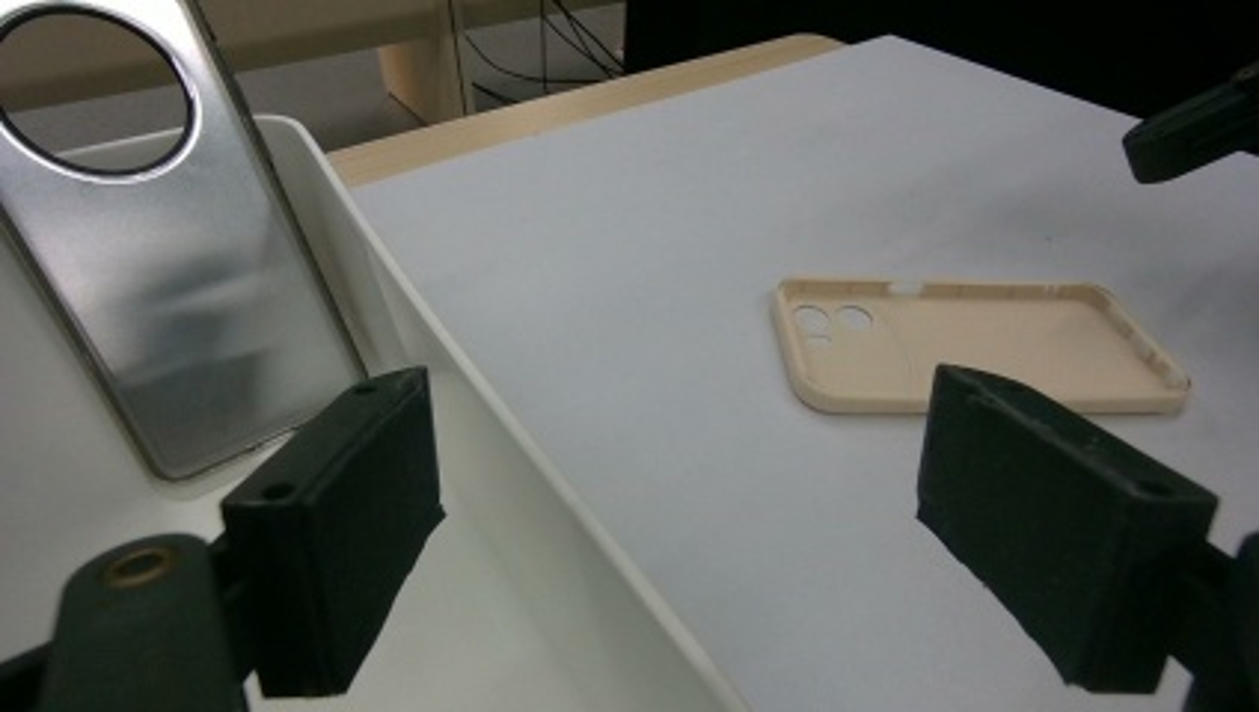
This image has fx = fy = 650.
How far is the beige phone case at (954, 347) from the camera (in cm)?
30.0
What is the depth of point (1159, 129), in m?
0.276
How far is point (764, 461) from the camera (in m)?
0.248
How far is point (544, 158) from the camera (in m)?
0.422
